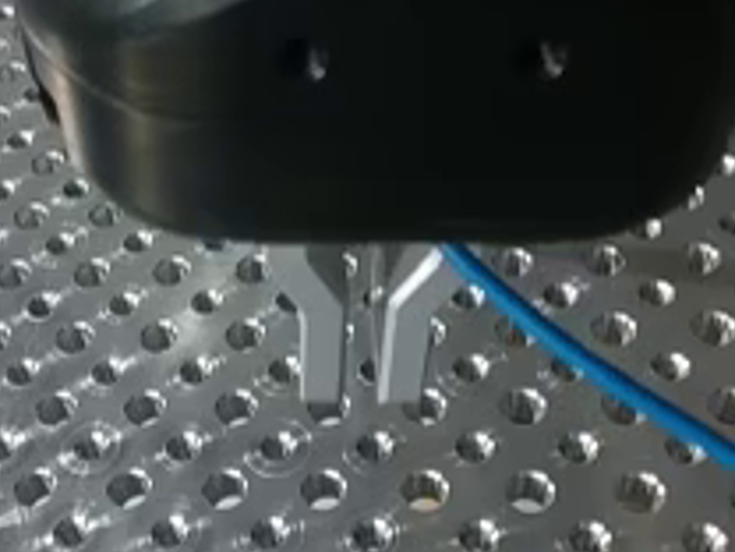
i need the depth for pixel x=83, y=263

0.259 metres

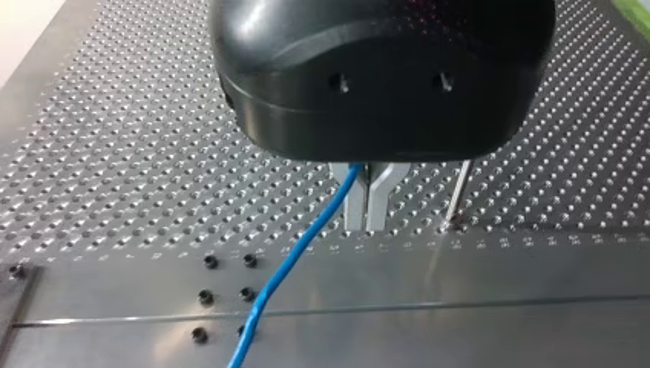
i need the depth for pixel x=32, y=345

0.314 metres

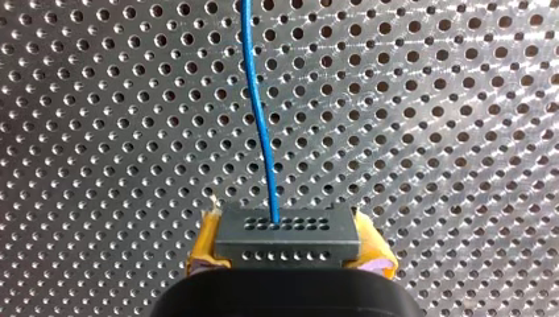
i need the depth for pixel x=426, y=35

0.276 metres

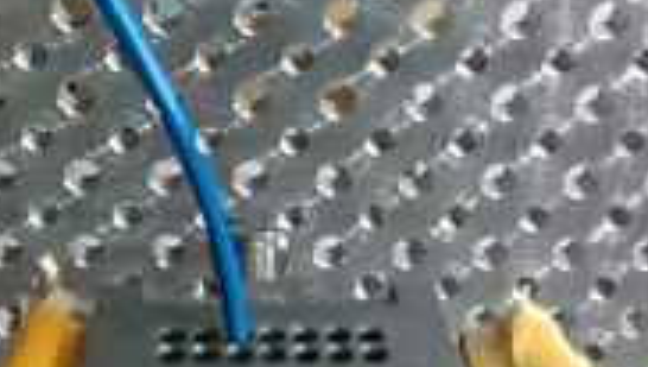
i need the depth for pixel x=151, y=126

0.249 metres

